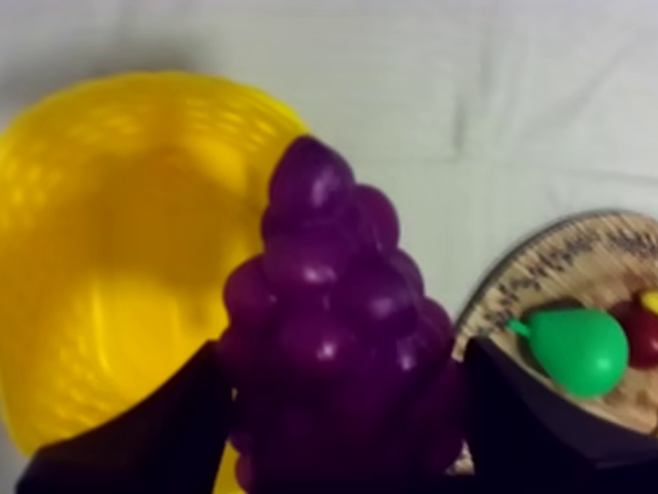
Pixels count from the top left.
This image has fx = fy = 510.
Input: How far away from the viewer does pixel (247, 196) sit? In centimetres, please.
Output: approx. 35.3 cm
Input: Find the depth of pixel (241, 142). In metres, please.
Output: approx. 0.331 m
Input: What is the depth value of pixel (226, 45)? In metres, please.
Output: approx. 0.349 m
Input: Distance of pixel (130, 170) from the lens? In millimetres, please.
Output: approx. 343 mm
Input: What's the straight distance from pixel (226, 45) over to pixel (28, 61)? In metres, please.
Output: approx. 0.165 m
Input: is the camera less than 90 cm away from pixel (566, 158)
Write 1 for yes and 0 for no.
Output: 1
